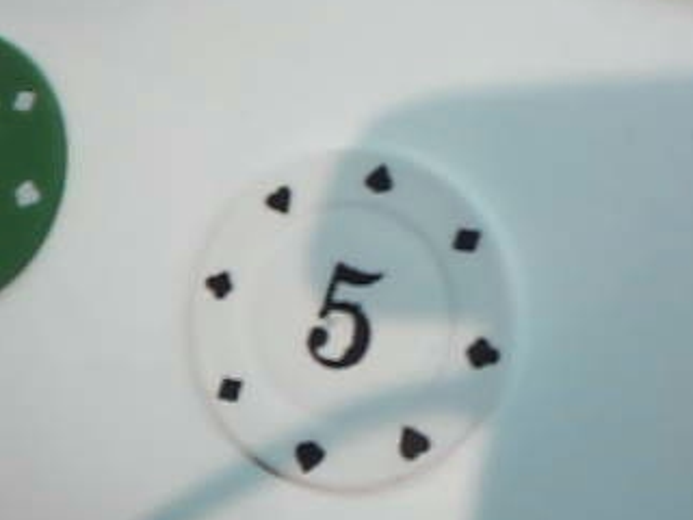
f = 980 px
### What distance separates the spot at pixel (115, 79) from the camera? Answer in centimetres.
Seen from the camera, the spot at pixel (115, 79) lies at a depth of 12.6 centimeters.

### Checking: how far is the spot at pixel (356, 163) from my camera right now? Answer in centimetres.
Along the camera's viewing axis, the spot at pixel (356, 163) is 11.4 centimeters out.

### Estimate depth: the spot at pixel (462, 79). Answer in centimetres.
Along the camera's viewing axis, the spot at pixel (462, 79) is 11.1 centimeters out.

